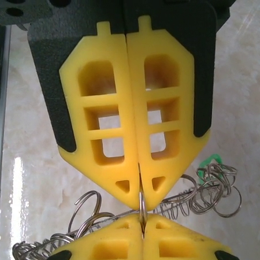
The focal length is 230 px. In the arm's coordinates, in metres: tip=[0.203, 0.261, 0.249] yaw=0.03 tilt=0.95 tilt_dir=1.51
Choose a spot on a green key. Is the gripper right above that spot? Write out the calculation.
Green key: at (210, 160)
Going straight down, the gripper lands at: (118, 251)
Gap right in the image ≈ 0.146 m
Gap up in the image ≈ 0.138 m
Image right, in the arm's axes = (cos(yaw), sin(yaw)) = (cos(0.03), sin(0.03)) = (1.000, 0.030)
Image up, in the arm's axes = (-sin(yaw), cos(yaw)) = (-0.030, 1.000)
Move = gap right · image right + gap up · image up = 0.146 · (1.000, 0.030) + 0.138 · (-0.030, 1.000) = (0.142, 0.142) m
Target = tip + move = (0.203, 0.261) + (0.142, 0.142) = (0.345, 0.403) m
Distance to move = √(0.142² + 0.142²) = 0.201 m
Lined up (within 0.02 m)? 0.201 ≥ 0.02, so no
